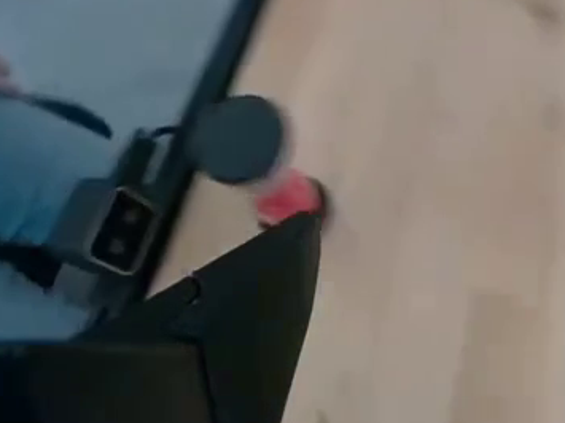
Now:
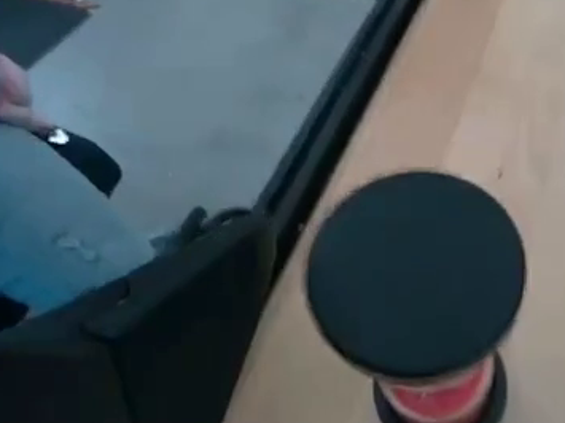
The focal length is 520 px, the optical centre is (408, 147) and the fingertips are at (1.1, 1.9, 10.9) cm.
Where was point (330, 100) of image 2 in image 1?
[229, 24]
